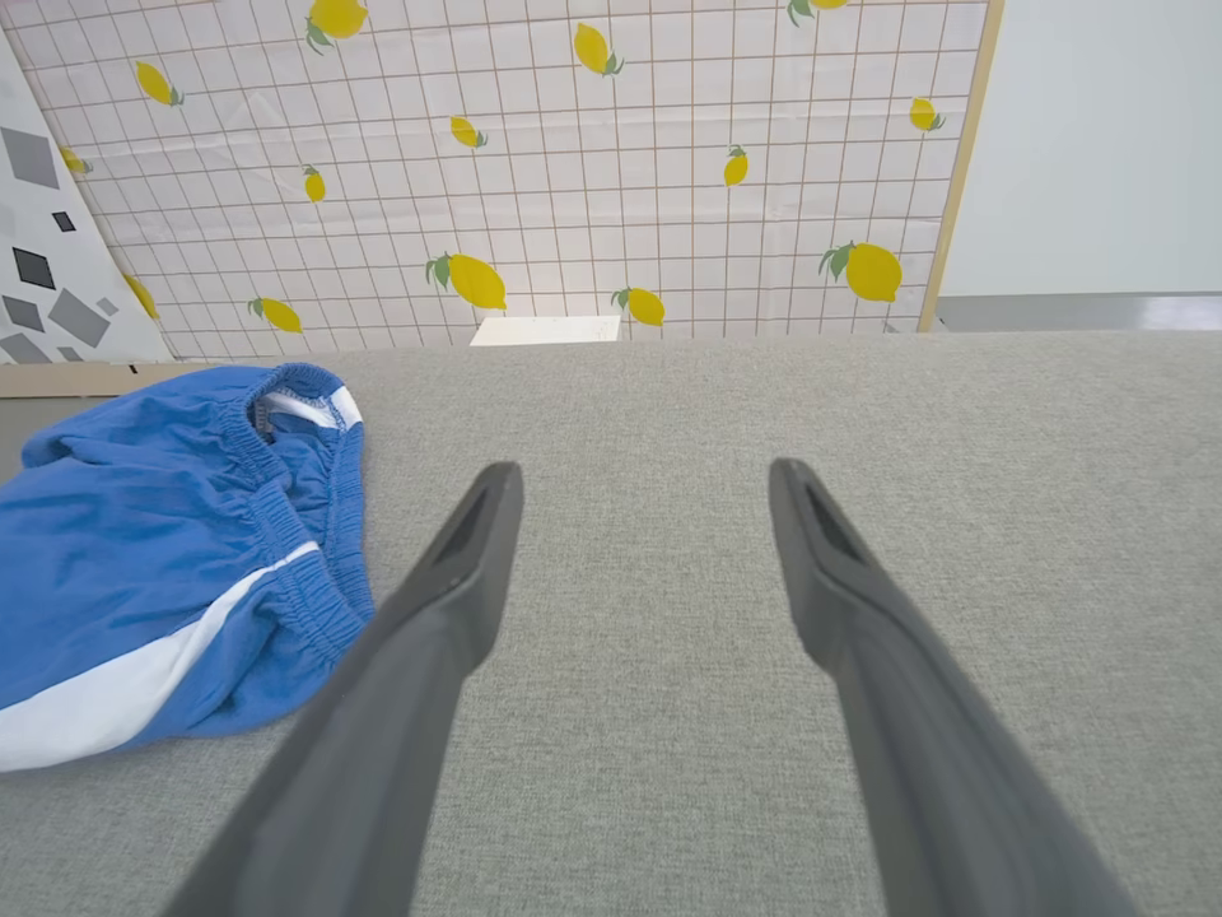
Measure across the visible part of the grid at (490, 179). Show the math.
Physical size ≈ 125.6 cm
Edges: (79, 179), (950, 179)
Size in pixels = 950 - 79 = 871 px
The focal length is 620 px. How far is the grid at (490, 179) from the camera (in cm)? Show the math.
Distance = focal length * physical size / size in pixels = 620 * 125.6 / 871 = 89.4 cm
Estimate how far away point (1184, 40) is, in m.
0.83
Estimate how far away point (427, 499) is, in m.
0.31
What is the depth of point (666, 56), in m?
0.76
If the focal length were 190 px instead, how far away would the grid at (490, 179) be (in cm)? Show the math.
Distance = focal length * physical size / size in pixels = 190 * 125.6 / 871 = 27.4 cm
